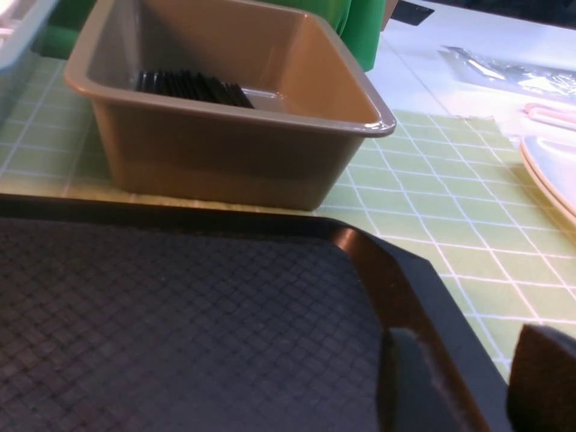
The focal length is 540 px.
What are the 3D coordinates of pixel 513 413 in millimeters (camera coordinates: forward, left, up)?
(126, -51, -45)

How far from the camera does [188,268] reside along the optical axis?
0.353 m

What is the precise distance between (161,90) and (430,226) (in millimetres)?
299

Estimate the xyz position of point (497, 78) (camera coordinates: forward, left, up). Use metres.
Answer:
(0.912, -0.340, 0.224)

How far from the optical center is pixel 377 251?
38.2 centimetres

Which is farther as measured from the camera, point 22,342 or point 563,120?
point 563,120

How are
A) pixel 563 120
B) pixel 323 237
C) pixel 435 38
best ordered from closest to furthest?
1. pixel 323 237
2. pixel 563 120
3. pixel 435 38

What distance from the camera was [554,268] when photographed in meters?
0.457

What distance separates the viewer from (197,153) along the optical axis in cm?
38.7

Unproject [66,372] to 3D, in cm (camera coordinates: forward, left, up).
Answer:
(26.9, 11.2, -7.9)

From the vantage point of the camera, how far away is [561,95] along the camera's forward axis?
0.896 meters

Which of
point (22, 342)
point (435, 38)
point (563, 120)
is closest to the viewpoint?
point (22, 342)

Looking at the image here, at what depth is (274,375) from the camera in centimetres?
29.3

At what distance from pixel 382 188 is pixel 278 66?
0.643 feet

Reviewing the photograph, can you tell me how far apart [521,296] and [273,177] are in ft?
0.671

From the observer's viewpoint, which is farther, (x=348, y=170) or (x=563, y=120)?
(x=563, y=120)

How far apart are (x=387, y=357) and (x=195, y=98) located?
1.591 ft

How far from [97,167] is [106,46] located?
100 mm

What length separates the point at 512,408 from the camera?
0.127 meters

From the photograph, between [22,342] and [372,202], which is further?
[372,202]

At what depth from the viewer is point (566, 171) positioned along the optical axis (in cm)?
61.2

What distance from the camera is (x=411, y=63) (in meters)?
0.902

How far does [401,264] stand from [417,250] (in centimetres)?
9.0
